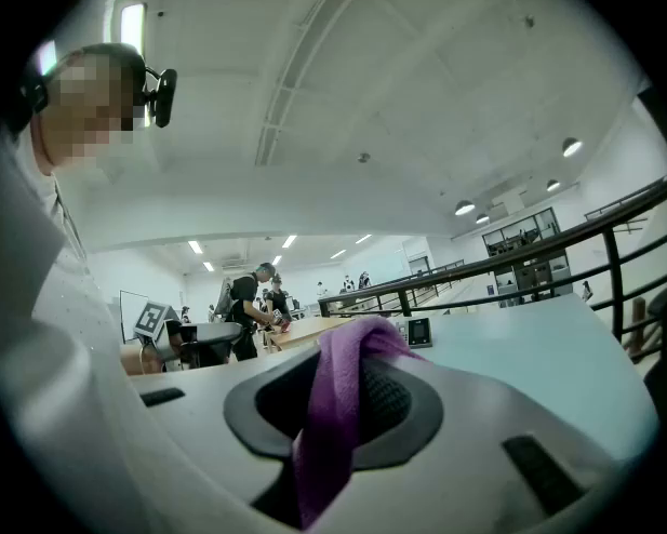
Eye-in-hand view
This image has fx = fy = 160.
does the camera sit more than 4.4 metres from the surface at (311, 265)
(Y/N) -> Y.
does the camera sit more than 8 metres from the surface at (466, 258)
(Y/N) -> N.
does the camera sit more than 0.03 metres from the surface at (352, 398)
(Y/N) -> Y.
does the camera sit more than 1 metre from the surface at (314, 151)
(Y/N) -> Y.
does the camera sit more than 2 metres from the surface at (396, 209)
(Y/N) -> Y.
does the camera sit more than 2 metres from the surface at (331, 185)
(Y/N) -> Y.
